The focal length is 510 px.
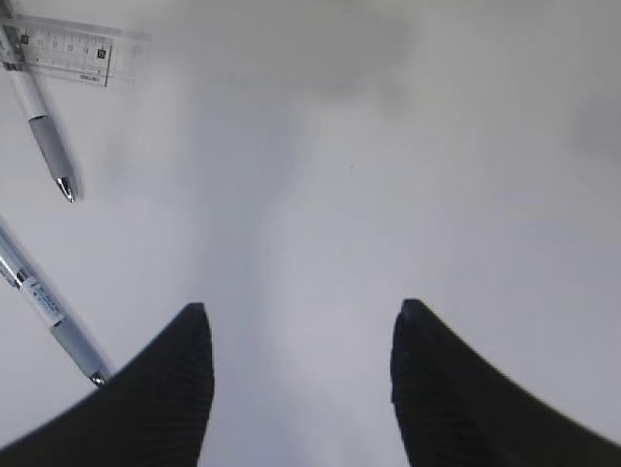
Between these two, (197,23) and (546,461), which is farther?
(197,23)

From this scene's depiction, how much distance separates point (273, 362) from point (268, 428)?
0.150ft

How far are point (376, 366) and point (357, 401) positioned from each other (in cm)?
2.7

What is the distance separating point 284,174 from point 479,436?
0.27m

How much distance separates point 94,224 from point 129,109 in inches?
3.05

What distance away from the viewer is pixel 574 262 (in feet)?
1.09

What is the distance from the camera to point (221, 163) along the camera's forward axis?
32.6 centimetres

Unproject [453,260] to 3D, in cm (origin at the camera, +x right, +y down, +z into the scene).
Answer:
(9.2, 1.7, 33.3)

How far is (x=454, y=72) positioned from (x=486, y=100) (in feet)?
0.09

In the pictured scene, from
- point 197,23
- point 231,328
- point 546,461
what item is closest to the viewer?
point 546,461

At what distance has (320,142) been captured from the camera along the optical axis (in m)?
0.32

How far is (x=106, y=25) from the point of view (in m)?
0.32

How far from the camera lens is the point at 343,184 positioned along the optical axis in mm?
327

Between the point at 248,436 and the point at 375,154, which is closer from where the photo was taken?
the point at 375,154

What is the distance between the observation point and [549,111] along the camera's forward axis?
320 mm

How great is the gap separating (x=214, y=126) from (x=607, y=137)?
0.25m

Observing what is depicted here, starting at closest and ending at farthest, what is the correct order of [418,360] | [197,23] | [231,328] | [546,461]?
[546,461] < [418,360] < [197,23] < [231,328]

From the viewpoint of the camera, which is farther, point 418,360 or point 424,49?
point 424,49

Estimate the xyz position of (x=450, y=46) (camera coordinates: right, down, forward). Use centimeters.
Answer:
(8.7, -11.6, 31.6)

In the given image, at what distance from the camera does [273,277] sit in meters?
0.34

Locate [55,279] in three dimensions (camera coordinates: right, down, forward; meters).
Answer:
(-0.166, 0.030, 0.336)

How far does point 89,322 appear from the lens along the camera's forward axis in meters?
0.34

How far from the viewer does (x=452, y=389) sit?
8.3 cm
